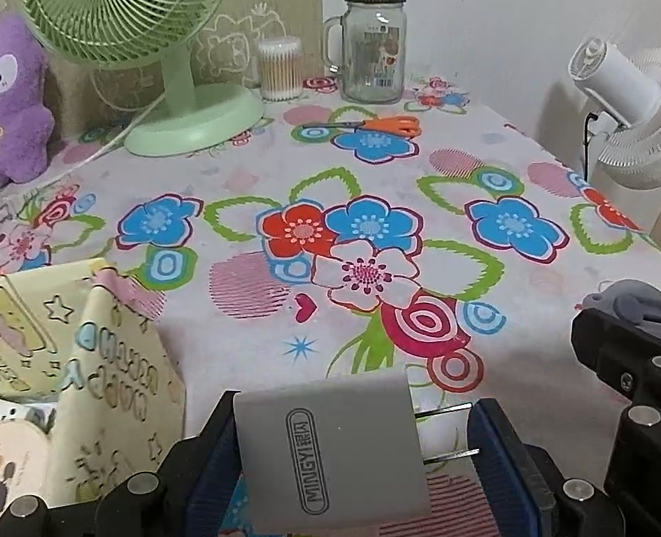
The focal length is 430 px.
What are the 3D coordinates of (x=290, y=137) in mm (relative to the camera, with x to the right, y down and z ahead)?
(-42, -137, 433)

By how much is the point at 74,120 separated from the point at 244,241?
16.21 inches

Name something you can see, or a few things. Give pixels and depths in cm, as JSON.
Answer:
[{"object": "grey cutter", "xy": [640, 315], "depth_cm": 12.1}, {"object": "cotton swab tub", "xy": [281, 67], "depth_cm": 49.2}, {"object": "flowered tablecloth", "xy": [353, 193], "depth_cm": 34.9}, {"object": "white fan", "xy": [647, 116], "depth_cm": 54.7}, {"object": "yellow patterned fabric bin", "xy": [24, 361], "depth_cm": 17.2}, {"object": "grey wall charger", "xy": [332, 452], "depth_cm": 9.5}]

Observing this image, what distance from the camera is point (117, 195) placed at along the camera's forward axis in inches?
14.76

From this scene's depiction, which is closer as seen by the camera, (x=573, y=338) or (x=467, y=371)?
(x=573, y=338)

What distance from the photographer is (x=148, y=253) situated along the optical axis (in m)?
0.303

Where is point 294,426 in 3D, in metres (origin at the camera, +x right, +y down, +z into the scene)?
(-0.009, 0.038, 0.098)

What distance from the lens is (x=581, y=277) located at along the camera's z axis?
0.267 meters

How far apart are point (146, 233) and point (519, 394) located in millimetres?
294

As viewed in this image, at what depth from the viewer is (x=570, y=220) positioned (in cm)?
31.6

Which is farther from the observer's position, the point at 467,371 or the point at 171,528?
the point at 467,371

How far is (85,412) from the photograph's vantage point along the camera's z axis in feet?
0.364

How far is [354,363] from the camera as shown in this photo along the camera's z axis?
228 mm

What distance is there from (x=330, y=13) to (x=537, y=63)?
0.403 metres

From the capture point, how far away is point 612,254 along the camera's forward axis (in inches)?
11.19

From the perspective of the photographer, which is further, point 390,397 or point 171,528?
point 390,397

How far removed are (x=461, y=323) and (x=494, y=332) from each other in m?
0.020

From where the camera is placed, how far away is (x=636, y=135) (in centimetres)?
57.0
